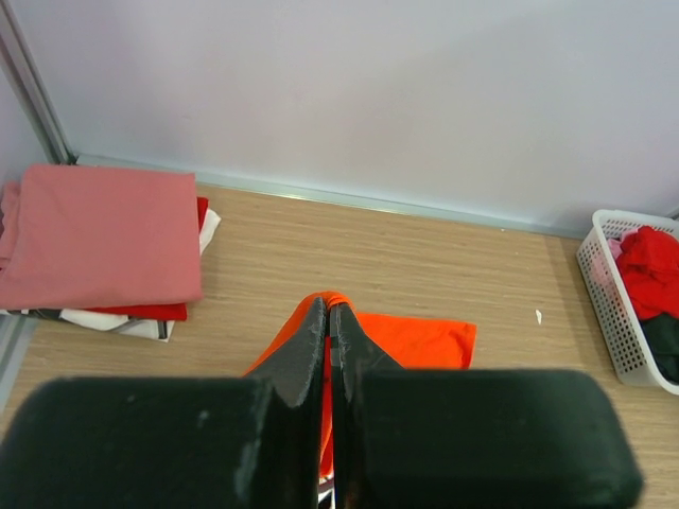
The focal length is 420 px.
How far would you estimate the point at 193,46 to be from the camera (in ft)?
1.796

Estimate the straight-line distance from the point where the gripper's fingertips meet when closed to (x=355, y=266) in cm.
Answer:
57.1

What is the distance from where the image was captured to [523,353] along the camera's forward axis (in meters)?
0.712

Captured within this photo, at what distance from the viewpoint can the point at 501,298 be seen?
0.760 metres

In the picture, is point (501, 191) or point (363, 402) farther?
point (501, 191)

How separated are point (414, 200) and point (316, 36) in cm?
37.9

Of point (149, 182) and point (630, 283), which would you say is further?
point (630, 283)

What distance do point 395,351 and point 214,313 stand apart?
0.926ft

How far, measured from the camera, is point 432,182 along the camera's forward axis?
30.64 inches

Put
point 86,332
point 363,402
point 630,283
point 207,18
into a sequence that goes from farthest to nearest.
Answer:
point 630,283, point 86,332, point 207,18, point 363,402

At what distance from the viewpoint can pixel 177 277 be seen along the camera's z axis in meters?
0.559

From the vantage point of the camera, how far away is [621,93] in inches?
24.12

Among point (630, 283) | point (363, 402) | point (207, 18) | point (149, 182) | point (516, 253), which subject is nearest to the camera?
point (363, 402)

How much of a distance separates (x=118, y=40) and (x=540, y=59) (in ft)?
1.864

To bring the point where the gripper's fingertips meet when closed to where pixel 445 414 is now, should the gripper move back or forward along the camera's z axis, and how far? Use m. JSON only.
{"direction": "back", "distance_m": 0.117}

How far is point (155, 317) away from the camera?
56.0cm

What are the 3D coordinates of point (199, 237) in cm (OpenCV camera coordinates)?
(-21.9, -3.1, 64.9)

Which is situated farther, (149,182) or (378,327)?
(378,327)

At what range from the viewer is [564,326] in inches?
30.07

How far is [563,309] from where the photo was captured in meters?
0.784

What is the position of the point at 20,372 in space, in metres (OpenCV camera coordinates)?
(-0.403, 0.146, 0.519)

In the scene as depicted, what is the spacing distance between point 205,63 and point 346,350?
0.586 m

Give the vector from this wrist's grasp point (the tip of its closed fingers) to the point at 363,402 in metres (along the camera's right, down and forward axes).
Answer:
(0.006, -0.004, -0.109)

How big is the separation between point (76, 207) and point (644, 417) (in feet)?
3.111

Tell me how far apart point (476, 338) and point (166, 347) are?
0.491 meters

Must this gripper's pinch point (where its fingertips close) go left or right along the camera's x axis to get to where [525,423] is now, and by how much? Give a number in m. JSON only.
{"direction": "right", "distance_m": 0.018}

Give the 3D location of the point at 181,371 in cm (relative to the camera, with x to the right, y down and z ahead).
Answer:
(-21.6, 15.7, 56.6)
